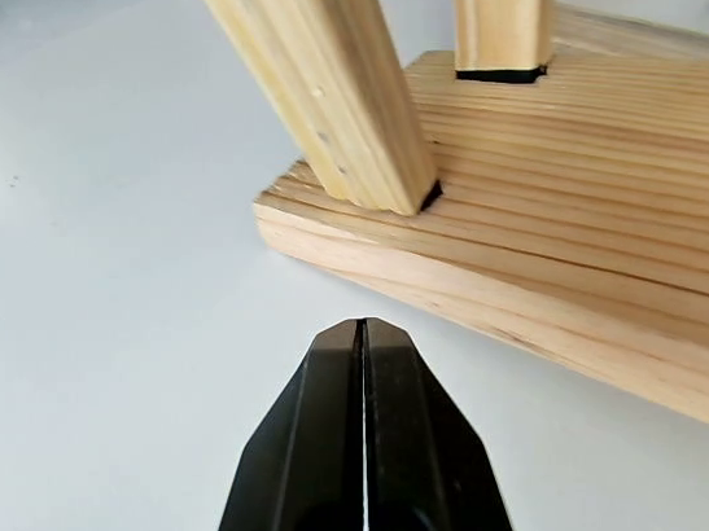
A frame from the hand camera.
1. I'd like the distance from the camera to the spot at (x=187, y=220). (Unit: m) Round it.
Somewhere near 0.18 metres.
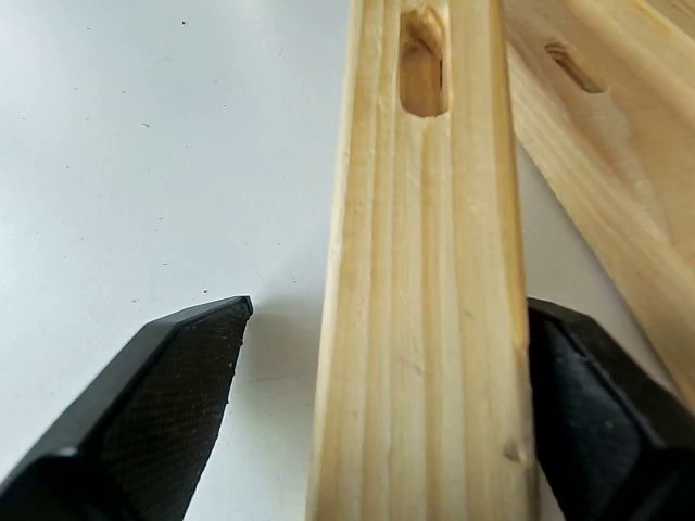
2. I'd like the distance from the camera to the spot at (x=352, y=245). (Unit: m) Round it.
Somewhere near 0.07 metres.
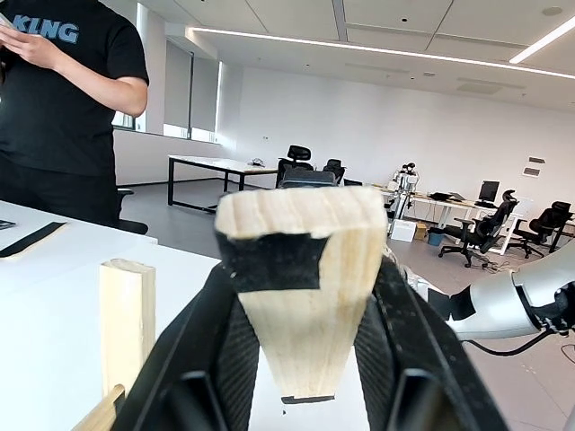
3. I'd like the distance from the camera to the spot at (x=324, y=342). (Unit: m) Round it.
Somewhere near 0.08 metres.
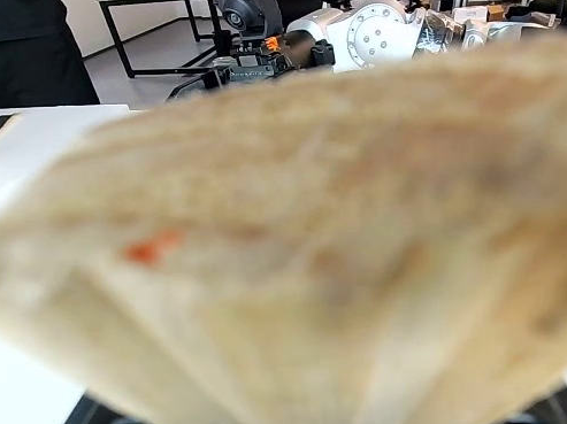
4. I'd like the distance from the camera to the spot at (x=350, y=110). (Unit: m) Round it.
Somewhere near 0.08 metres.
